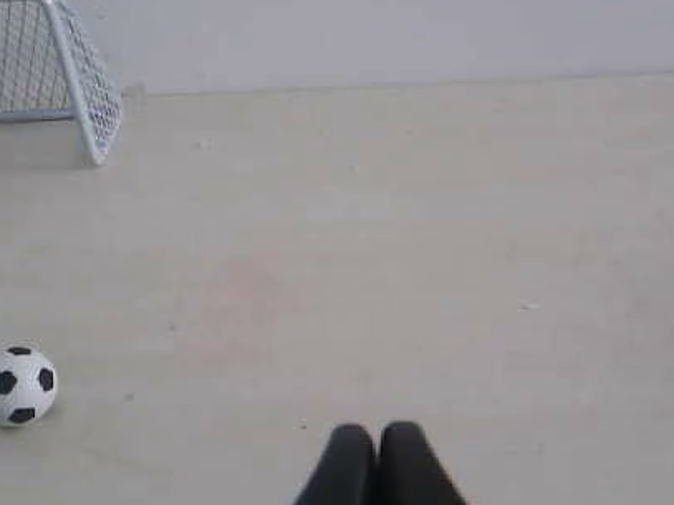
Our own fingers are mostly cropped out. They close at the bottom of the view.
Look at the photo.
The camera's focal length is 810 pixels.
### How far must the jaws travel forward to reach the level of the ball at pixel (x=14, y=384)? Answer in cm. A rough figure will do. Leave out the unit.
21

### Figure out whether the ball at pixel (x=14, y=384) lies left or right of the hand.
left

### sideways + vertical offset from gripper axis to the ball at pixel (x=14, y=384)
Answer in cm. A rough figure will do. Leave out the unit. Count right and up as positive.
(-16, -10)

